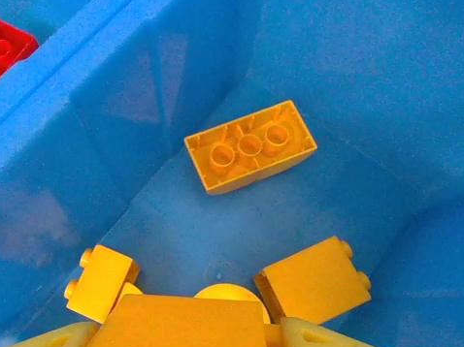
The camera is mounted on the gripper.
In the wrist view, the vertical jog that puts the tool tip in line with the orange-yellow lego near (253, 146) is 0.01 metres up.
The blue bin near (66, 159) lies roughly 0.07 metres from the fingertips.
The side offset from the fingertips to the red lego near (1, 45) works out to 0.11 metres left.
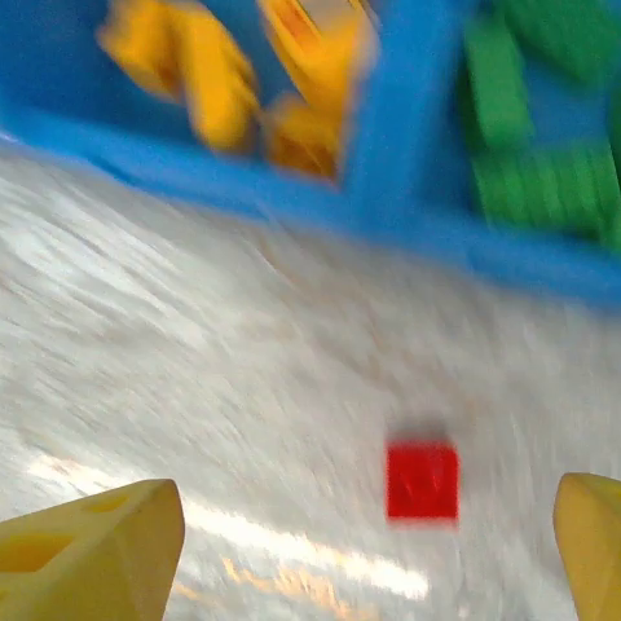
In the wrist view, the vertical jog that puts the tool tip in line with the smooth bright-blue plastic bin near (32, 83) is 0.07 metres up.
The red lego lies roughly 0.13 metres from the fingertips.
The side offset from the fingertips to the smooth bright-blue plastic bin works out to 0.13 metres left.
